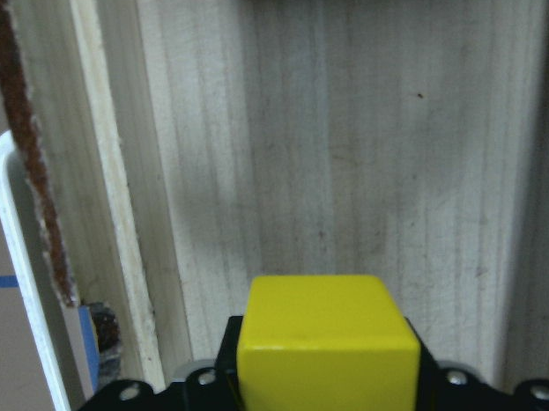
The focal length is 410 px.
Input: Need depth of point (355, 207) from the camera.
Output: Roughly 188 mm from the viewpoint.
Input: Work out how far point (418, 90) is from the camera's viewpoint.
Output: It's roughly 175 mm from the lens.
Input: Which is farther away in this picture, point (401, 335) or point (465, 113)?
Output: The farther one is point (465, 113).
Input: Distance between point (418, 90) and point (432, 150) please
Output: It comes to 27 mm.
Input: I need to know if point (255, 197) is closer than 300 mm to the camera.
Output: Yes
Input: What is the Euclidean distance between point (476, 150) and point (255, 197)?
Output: Somewhere around 102 mm.
